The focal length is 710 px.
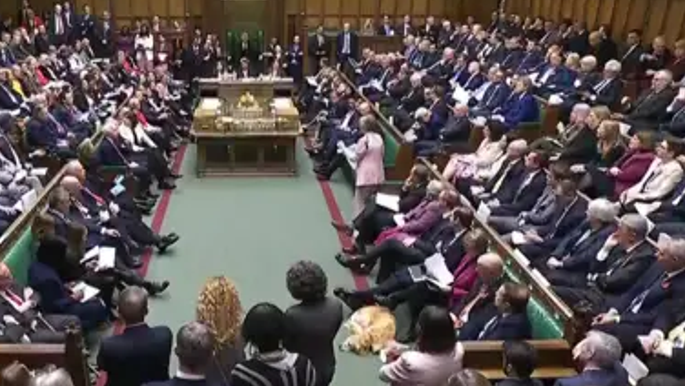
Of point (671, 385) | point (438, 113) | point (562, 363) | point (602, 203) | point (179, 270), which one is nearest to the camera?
point (671, 385)

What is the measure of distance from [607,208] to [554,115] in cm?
487

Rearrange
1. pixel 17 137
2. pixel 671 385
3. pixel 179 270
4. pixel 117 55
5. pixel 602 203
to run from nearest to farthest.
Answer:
pixel 671 385 < pixel 602 203 < pixel 179 270 < pixel 17 137 < pixel 117 55

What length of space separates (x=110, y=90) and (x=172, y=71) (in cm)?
399

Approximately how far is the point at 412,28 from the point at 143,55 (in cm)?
741

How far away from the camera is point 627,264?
533 centimetres

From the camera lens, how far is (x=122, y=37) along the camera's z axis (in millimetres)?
18802

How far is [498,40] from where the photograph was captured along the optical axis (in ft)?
52.8

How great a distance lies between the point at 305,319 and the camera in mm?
3654

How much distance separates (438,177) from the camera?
750cm

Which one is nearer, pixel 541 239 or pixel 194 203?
pixel 541 239

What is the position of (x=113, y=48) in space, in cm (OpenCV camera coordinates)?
(-610, -388, 1857)

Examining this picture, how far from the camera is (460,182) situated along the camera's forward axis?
8.48 metres

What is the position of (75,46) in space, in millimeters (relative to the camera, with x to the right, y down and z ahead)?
(-6479, -3578, 16789)

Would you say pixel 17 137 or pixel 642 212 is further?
pixel 17 137

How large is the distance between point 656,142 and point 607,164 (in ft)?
2.04

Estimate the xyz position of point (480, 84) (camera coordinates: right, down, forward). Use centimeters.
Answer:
(241, -192, 1328)

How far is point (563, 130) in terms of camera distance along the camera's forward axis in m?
9.79

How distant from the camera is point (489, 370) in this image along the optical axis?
436 centimetres

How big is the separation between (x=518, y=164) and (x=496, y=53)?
8226mm

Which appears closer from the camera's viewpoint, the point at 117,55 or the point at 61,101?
the point at 61,101

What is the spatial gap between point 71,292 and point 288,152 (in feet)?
19.3

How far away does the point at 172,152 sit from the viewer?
40.1ft
